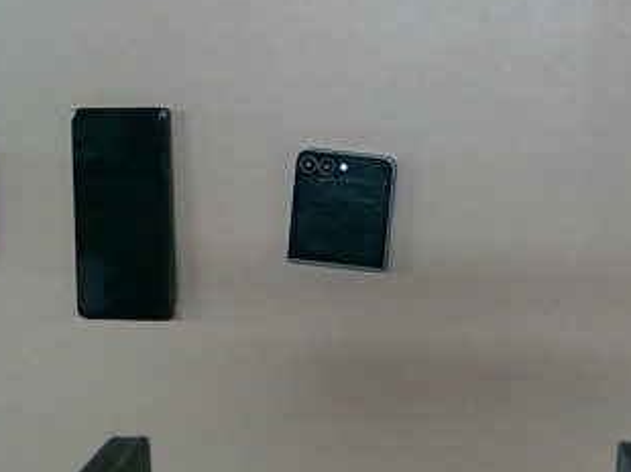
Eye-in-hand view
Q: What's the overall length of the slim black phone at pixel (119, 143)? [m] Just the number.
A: 0.155
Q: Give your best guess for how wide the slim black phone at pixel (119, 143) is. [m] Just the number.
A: 0.072
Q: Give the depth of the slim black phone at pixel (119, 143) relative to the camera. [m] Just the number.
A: 0.568
